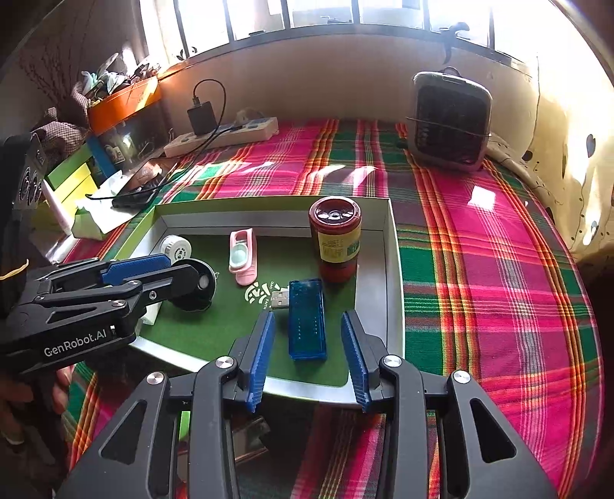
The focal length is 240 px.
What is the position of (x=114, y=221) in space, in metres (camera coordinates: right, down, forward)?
(-0.273, -0.051, 0.254)

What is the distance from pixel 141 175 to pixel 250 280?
1.091 feet

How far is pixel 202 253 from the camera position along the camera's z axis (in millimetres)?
209

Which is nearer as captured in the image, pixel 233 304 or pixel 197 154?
pixel 233 304

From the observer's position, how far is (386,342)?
0.137 metres

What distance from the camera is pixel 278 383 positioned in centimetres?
12.8

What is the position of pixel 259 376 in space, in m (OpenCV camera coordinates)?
(-0.017, 0.044, 0.079)

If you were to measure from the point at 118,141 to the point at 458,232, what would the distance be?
714mm

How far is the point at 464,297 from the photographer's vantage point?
0.489ft

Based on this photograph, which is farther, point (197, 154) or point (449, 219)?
point (197, 154)

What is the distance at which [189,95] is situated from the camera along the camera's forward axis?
457mm

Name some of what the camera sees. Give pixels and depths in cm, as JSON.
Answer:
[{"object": "blue USB stick", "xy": [306, 319], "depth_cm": 14.0}, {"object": "red canister", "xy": [338, 238], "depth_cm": 13.4}]

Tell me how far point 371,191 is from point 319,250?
0.135 m

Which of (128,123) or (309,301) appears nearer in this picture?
(309,301)

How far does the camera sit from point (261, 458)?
0.323 ft

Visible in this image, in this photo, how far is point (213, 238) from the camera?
0.720 ft

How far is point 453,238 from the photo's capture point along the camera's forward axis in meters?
0.189

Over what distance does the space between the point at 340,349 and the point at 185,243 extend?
15.8 centimetres
